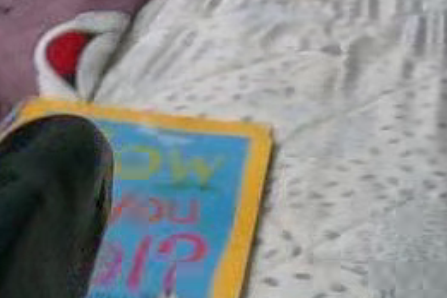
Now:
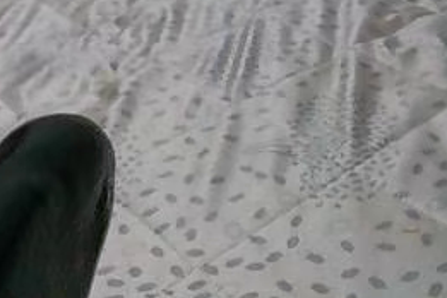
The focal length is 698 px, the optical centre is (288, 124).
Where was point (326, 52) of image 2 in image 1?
out of view
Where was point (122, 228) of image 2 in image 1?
[373, 150]
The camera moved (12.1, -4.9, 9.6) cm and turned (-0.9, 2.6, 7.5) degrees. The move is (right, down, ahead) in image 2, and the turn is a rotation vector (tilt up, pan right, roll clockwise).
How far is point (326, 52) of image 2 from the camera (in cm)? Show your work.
Same point in image 1: out of view, so can't triangulate
Depth by eye ≈ 48.9 cm
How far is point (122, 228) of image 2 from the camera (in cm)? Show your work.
Same point in image 1: (373, 150)
Lens distortion: small
Corrected for the turn = (373, 150) rotated by (0.9, -2.6, -7.5) degrees = (343, 130)
Disparity in x = 343 - 122 = 221 px
Pixels from centre = 343 - 288 = 55 px
Depth = (focal length · move right - pixels from centre · move ahead) / disparity = (698 · 12.1 - 55 · 9.6) / 221 = (8445.8 - 528) / 221 = 7917.8 / 221 = 35.8 cm
